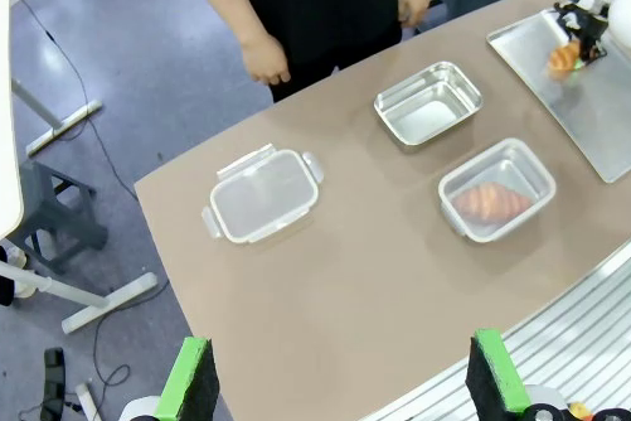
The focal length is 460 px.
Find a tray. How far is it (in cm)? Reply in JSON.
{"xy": [417, 110], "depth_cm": 87.6}
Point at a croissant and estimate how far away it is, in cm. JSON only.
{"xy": [490, 202], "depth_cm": 78.6}
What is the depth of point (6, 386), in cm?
162.8
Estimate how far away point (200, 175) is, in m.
0.855
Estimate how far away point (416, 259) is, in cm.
77.4
